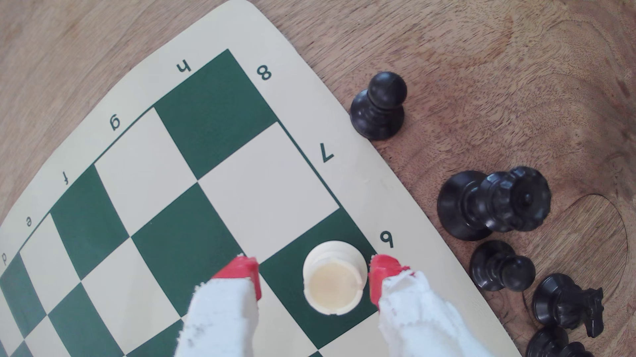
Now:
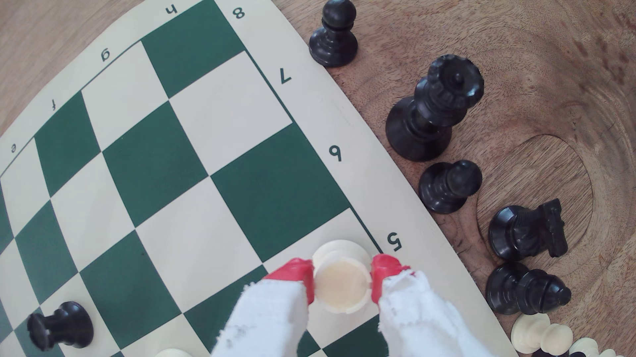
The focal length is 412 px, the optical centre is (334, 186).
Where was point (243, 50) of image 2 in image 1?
[276, 121]
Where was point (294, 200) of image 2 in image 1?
hidden
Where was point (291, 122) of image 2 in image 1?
[338, 207]
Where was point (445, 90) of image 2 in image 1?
[514, 214]
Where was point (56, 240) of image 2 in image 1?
[95, 323]
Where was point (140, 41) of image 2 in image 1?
[153, 107]
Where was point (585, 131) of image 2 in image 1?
[625, 184]
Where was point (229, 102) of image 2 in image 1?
[267, 185]
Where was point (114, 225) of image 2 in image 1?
[156, 312]
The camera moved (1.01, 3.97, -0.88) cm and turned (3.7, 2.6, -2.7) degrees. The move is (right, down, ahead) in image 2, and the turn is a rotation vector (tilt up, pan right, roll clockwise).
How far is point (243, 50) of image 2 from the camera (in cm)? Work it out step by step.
Same point in image 1: (276, 121)
Lens distortion: too large to triangulate
Depth by eye ≈ 15.3 cm
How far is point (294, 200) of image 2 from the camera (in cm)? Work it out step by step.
Same point in image 1: hidden, so can't triangulate
Depth by eye ≈ 14.4 cm
